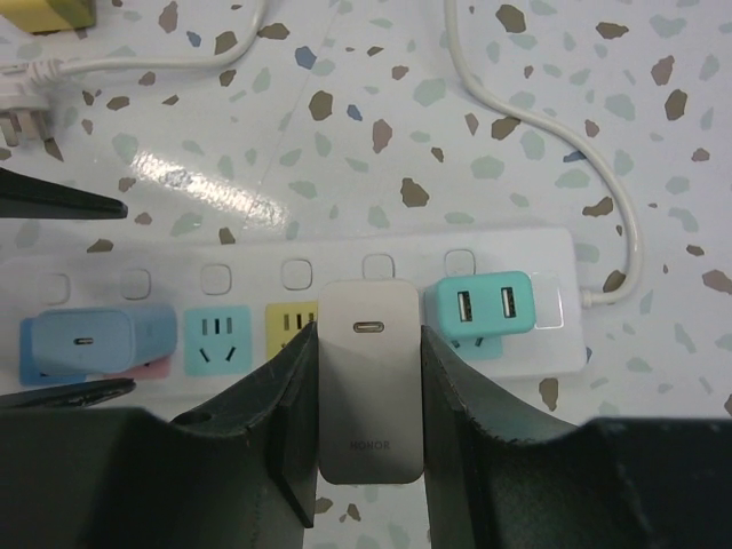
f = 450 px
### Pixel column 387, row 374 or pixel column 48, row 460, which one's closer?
pixel column 48, row 460

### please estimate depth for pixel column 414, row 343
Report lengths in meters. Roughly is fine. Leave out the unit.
0.13

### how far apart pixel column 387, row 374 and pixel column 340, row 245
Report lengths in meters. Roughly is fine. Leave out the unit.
0.12

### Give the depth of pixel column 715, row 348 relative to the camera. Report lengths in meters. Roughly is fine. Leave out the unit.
0.25

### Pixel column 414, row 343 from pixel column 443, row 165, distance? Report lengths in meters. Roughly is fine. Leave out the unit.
0.17

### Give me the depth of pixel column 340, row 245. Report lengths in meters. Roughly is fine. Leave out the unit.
0.23

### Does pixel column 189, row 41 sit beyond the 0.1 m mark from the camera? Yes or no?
yes

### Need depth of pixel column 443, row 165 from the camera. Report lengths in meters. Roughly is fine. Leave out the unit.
0.27

